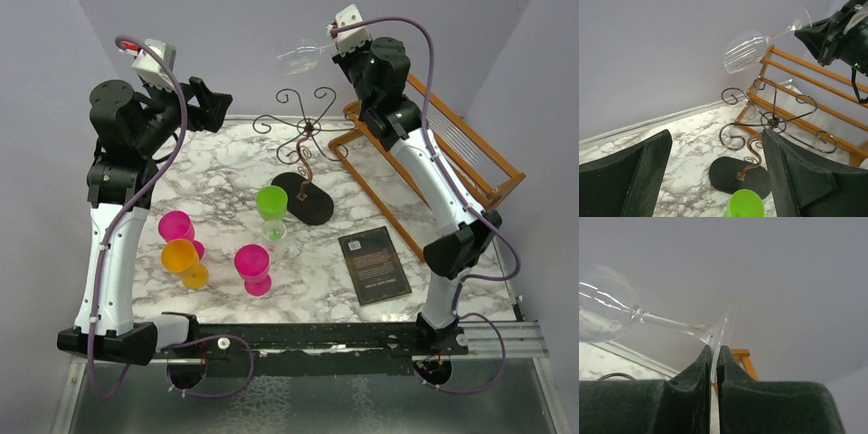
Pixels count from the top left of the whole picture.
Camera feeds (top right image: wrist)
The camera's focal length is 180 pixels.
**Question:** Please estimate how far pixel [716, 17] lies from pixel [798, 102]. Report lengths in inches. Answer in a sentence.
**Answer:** From pixel [716, 17] to pixel [798, 102] it is 17.4 in.

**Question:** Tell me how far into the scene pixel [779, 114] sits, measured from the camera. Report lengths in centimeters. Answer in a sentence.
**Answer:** Looking through the camera, pixel [779, 114] is about 63.8 cm away.

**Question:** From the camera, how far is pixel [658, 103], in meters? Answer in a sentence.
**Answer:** In this image, the depth of pixel [658, 103] is roughly 0.681 m.

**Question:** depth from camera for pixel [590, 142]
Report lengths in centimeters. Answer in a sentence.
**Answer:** The distance between the lens and pixel [590, 142] is 62.2 cm.

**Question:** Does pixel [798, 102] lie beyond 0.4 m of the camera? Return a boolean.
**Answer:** True

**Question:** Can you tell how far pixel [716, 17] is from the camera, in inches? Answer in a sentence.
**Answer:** Measured from the camera, pixel [716, 17] is 21.5 in away.

